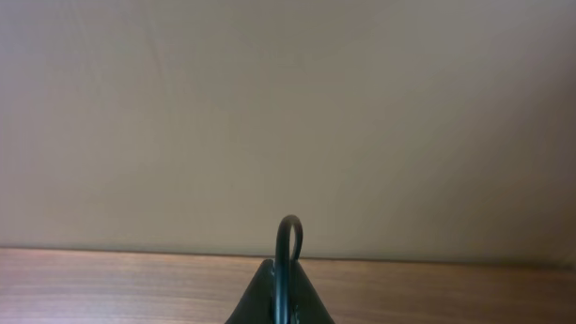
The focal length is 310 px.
what depth is point [196, 244] at
I need it in centimetres.
~65.6 cm

Answer this for the image: point [324, 164] closer to the camera than point [5, 210]? Return a boolean.
True

Is point [195, 255] at less than 150 cm from the camera? Return a boolean.
True

closer to camera: point [14, 304] or point [573, 174]?
Point [573, 174]

At what distance from the camera does point [300, 178] appear, in centimetres?
~52.2 cm

What distance is there between point [195, 255] and point [5, 210], in centimetres?
~40.6 cm

